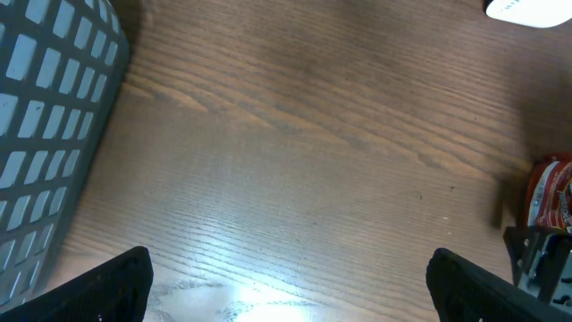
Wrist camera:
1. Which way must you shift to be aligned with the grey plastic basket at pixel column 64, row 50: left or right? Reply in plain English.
The grey plastic basket is positioned to the gripper's left.
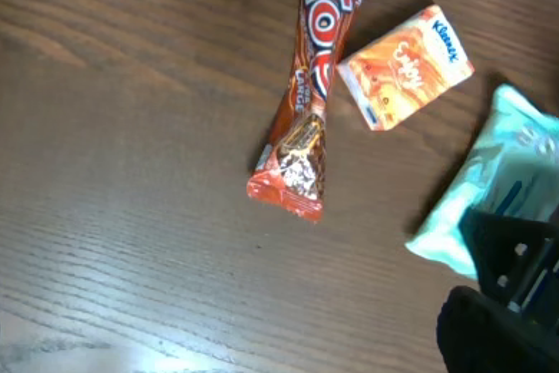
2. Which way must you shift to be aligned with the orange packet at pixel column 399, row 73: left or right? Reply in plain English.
The orange packet at pixel column 399, row 73 is positioned to the gripper's right.
